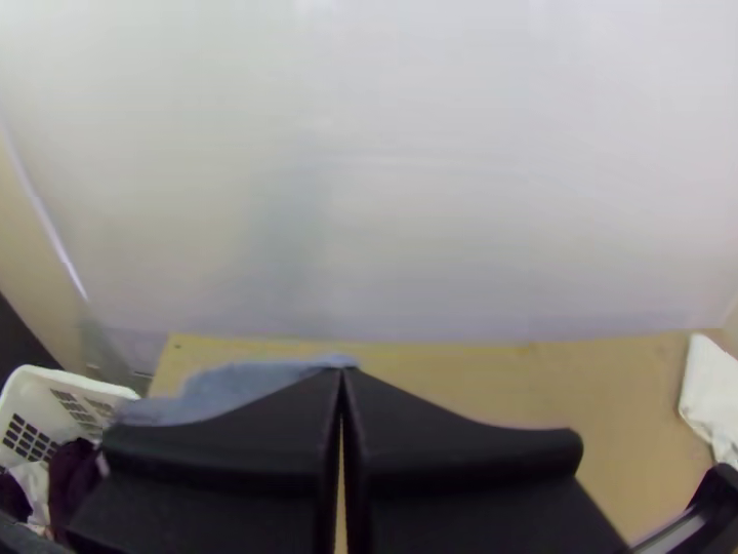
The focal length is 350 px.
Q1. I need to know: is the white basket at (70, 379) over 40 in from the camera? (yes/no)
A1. No

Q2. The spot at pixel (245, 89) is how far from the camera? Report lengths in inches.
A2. It's 15.7 in away.

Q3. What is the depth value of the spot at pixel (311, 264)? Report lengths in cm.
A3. Roughly 58.5 cm.

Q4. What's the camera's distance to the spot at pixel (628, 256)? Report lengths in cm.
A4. Depth: 54.1 cm.

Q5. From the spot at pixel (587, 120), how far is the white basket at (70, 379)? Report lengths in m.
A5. They're about 0.930 m apart.

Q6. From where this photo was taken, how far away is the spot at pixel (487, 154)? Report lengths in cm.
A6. It's roughly 45.0 cm from the lens.

